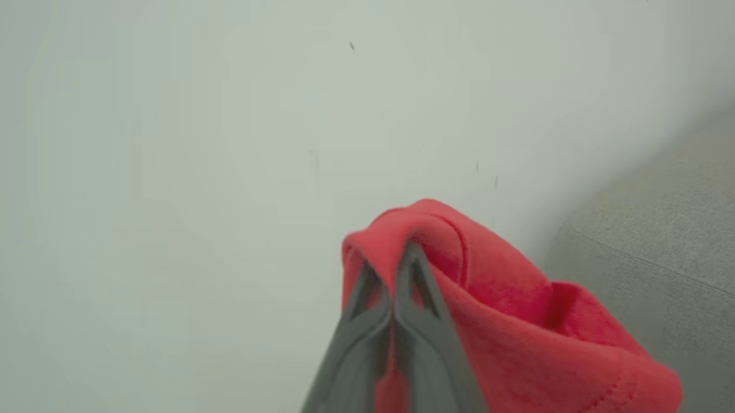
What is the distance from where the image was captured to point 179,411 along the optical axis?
0.508 meters

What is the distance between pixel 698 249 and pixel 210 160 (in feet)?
1.745

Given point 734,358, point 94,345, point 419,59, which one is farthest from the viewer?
point 419,59

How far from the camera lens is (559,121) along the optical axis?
67.9 centimetres

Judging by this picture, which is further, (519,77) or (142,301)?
(519,77)

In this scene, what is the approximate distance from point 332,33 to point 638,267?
0.435 meters

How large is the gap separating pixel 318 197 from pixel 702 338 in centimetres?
44.6

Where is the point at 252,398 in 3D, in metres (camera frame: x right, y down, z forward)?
(-0.155, 0.260, 0.549)

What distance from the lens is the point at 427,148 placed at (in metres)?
0.579

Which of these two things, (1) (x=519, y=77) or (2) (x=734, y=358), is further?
(1) (x=519, y=77)

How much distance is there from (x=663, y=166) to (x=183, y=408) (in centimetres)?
73.3

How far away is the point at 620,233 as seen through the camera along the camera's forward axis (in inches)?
18.96

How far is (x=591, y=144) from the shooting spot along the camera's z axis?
0.728 metres

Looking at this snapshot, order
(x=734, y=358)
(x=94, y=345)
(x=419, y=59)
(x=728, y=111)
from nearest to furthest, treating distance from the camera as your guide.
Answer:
(x=734, y=358), (x=94, y=345), (x=419, y=59), (x=728, y=111)

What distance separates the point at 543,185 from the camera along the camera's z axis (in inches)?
27.47

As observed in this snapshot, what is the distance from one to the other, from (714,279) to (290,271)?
0.470 metres

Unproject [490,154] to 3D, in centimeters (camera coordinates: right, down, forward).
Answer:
(18.9, -8.0, 63.1)

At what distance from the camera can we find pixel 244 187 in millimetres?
482

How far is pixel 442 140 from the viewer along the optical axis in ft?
1.926

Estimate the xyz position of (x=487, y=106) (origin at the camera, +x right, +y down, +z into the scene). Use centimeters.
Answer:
(17.5, -14.4, 60.7)

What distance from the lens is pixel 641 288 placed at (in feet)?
1.442

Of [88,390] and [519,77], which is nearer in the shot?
[88,390]

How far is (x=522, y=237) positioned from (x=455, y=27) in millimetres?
358
